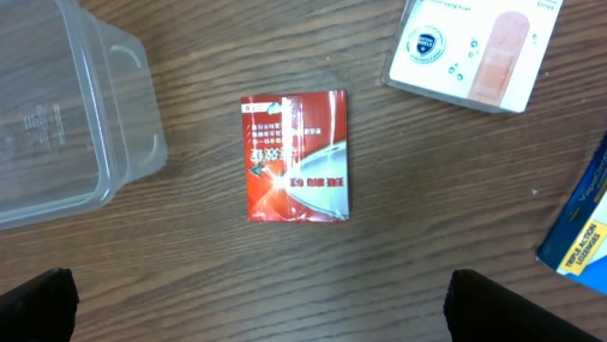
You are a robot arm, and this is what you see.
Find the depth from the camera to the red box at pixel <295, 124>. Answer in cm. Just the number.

25.8

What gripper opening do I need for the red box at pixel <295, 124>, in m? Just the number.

0.067

